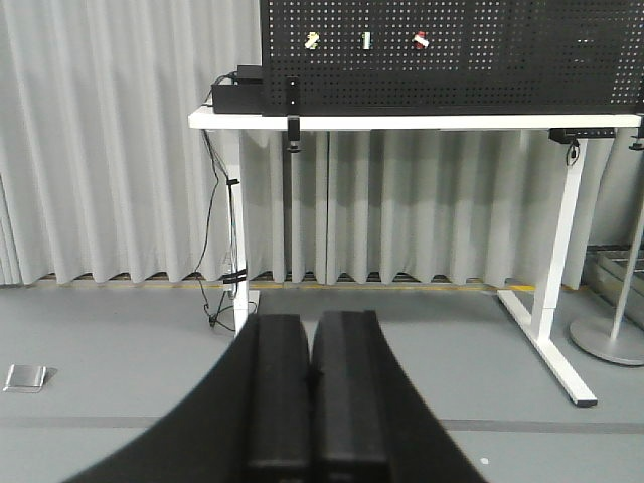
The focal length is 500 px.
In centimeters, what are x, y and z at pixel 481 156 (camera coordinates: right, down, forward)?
(67.5, -24.9, 196.4)

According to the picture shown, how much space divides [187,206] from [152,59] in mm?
598

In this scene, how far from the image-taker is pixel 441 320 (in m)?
1.906

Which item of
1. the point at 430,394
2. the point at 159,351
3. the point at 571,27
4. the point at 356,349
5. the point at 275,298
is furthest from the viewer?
the point at 275,298

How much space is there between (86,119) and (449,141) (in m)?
1.415

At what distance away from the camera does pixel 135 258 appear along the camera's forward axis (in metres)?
2.098

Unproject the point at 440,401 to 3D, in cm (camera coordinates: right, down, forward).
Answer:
(38.4, 54.0, 147.4)

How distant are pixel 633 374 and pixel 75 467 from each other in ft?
5.421

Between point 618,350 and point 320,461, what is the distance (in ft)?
6.421

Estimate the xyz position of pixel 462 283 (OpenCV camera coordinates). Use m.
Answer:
(0.650, 0.273, 2.128)

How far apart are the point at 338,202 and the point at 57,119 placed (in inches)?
45.01

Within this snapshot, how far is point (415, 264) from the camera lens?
84.12 inches

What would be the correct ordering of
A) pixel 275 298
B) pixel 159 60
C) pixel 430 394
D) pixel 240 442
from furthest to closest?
pixel 275 298
pixel 159 60
pixel 430 394
pixel 240 442

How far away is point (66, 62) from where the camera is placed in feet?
6.026

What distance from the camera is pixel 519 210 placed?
2.042 m

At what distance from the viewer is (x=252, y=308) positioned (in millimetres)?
1911

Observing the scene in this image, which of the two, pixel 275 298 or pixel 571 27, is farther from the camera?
pixel 275 298

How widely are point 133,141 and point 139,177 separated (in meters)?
0.148

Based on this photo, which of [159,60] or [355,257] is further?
[355,257]

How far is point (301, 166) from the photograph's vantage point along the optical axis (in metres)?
1.966

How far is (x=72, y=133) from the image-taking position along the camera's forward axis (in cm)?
191.5

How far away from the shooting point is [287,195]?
2008mm

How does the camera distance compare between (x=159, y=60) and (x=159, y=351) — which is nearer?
(x=159, y=351)
